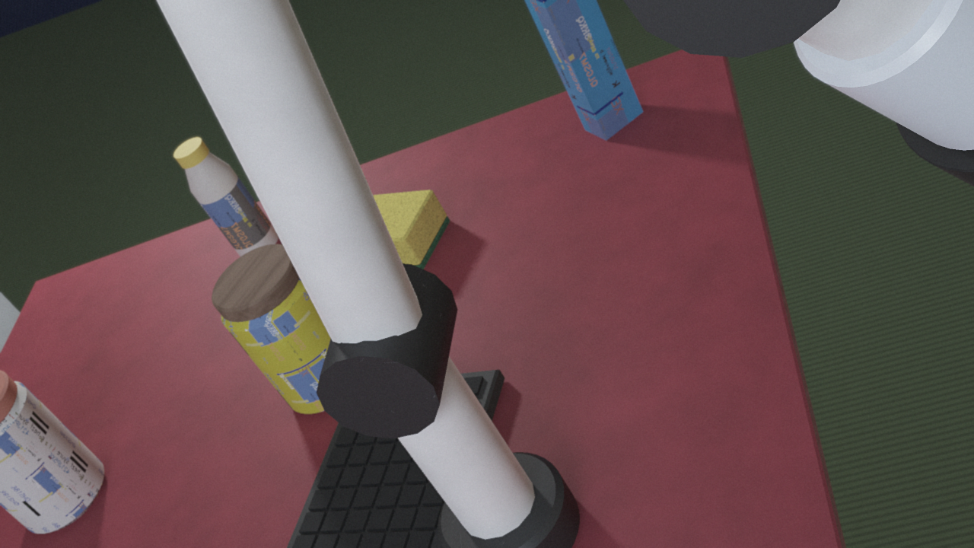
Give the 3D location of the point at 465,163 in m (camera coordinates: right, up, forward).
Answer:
(-0.021, 0.106, 1.096)

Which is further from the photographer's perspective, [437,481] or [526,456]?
[526,456]

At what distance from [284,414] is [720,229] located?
0.379 meters

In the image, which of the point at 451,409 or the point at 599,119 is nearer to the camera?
the point at 451,409

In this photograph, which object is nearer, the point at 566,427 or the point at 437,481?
the point at 437,481

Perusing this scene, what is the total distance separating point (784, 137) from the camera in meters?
2.248

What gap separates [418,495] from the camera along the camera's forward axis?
2.563 feet

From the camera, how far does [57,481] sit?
926 mm

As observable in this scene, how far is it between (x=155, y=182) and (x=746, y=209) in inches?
106.64

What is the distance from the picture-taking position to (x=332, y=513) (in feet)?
2.640

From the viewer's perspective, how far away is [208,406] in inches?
38.94

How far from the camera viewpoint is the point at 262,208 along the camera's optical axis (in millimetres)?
1202

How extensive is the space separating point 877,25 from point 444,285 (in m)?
0.336

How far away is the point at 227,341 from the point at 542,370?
346 millimetres

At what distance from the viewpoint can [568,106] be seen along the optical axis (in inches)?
42.98

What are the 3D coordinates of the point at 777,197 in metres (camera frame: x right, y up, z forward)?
(0.539, 0.142, 2.130)

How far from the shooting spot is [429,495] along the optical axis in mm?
777
